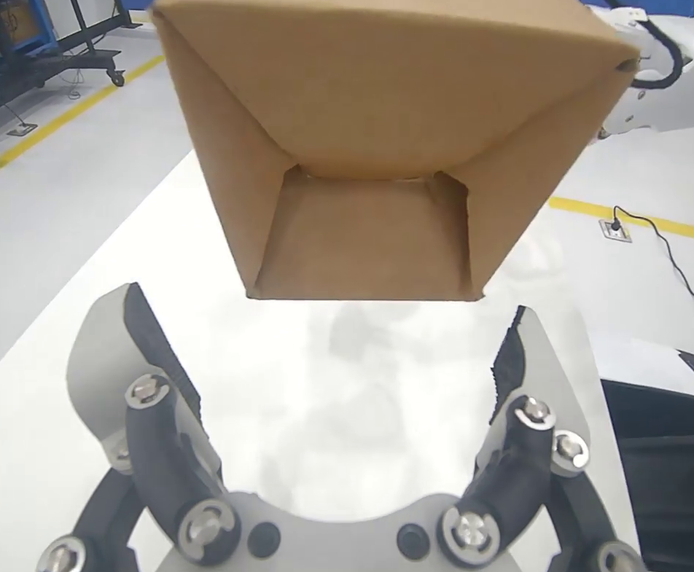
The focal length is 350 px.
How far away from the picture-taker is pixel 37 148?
1.64m

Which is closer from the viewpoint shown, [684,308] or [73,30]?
[684,308]

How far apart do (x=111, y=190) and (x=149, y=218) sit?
4.246 feet

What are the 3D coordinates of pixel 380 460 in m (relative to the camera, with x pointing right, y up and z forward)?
(0.028, -0.150, 0.293)

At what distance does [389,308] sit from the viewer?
0.40 metres

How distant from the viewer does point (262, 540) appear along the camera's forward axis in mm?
59

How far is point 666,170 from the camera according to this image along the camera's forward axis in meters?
1.89

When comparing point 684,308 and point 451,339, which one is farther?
point 684,308

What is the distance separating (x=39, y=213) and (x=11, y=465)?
5.000ft

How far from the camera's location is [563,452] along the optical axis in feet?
0.25

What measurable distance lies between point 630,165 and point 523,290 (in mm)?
2104

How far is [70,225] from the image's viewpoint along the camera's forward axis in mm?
1309

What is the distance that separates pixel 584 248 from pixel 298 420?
1.55 m

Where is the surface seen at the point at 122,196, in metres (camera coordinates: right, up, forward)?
(-0.947, 0.378, 1.436)

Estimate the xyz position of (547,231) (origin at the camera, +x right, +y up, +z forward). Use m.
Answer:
(0.304, 0.083, 0.528)

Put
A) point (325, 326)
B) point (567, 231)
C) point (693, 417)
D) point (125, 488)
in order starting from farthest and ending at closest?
point (567, 231) > point (693, 417) > point (325, 326) > point (125, 488)

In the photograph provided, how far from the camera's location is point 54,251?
1219 millimetres

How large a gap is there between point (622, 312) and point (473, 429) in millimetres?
1264

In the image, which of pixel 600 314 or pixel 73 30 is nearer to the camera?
pixel 600 314

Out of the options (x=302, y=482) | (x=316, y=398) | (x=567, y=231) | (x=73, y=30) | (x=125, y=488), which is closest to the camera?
(x=125, y=488)

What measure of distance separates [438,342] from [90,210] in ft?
5.10

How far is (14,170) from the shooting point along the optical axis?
1.51 m

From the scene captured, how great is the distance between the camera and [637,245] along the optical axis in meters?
1.46
